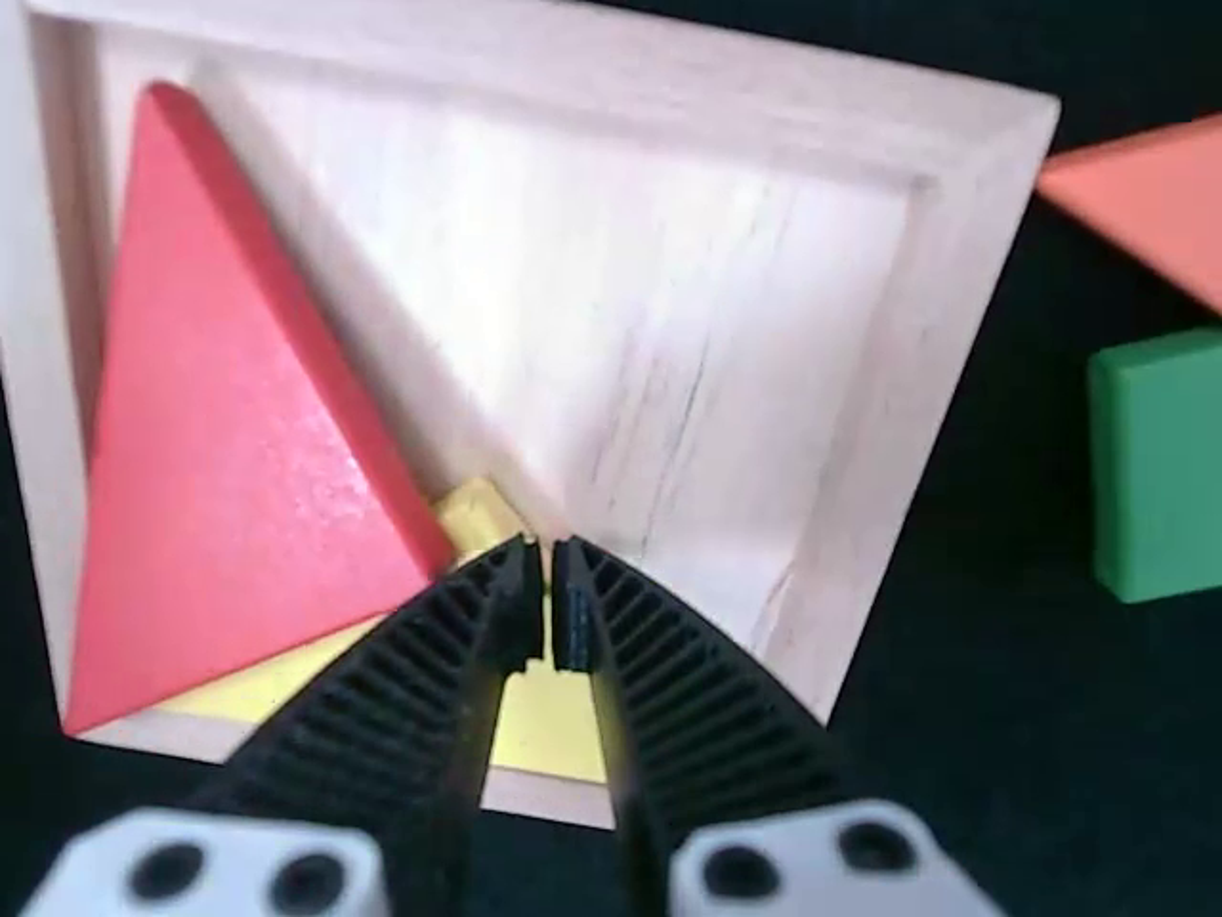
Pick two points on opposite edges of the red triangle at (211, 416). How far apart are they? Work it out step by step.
True span: about 3.9 cm
Endpoints: (98, 406), (387, 433)
Span in pixels = sqrt((387 - 98)^2 + (433 - 406)^2) = 290 px
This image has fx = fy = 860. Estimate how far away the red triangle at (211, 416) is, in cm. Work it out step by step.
Depth = focal length * true span / span in pixels = 860 * 3.9 / 290 = 11.6 cm
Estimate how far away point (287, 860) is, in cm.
7.3
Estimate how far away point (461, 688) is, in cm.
9.8
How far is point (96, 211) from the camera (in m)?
0.11
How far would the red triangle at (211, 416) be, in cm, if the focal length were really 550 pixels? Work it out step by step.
Depth = focal length * true span / span in pixels = 550 * 3.9 / 290 = 7.4 cm
